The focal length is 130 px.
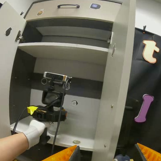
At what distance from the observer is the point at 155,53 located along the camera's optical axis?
1.14 metres

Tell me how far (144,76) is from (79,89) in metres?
0.71

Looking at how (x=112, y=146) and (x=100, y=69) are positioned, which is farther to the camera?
(x=100, y=69)

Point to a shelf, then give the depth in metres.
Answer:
(63, 50), 0.503 metres

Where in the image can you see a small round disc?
[76,142]

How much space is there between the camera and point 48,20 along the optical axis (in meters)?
0.54

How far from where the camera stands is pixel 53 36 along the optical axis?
74.3 cm

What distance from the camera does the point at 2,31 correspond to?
1.405 feet

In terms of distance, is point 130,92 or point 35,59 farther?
point 130,92

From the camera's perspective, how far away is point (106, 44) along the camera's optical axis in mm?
693

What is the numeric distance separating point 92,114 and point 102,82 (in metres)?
0.20

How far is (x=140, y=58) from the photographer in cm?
112.9

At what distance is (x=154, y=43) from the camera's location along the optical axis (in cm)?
114.9

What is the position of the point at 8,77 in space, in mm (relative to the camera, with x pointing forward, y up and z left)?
(558, 33, 335)

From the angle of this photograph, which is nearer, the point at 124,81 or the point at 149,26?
the point at 124,81

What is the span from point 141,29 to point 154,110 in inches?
37.21

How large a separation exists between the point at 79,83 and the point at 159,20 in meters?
1.36

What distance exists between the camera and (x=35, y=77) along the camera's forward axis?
0.77 metres

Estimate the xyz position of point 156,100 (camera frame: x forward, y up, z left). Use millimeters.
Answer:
(1073, -185, -703)
